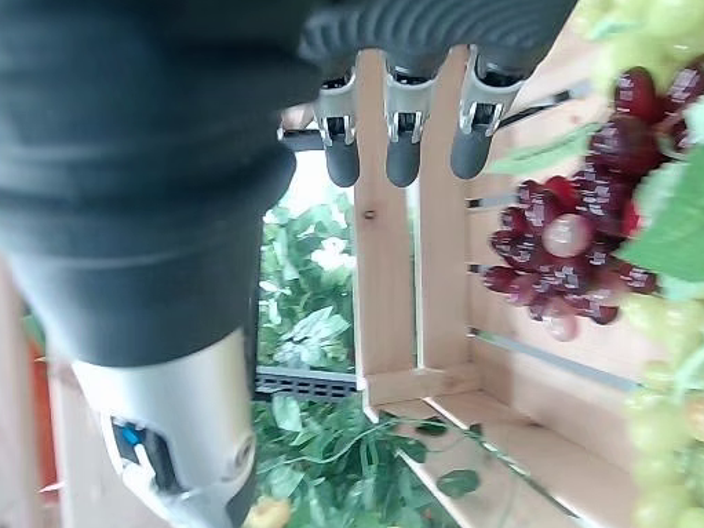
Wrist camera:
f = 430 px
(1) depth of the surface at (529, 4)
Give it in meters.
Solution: 0.074 m.
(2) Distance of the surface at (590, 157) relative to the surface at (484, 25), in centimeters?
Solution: 17.3 cm.
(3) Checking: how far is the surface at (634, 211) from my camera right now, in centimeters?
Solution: 20.5 cm.
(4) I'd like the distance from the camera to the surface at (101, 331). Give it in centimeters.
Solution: 6.1 cm.
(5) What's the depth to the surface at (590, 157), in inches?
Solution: 8.7 in.
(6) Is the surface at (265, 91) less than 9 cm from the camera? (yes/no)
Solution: Yes.
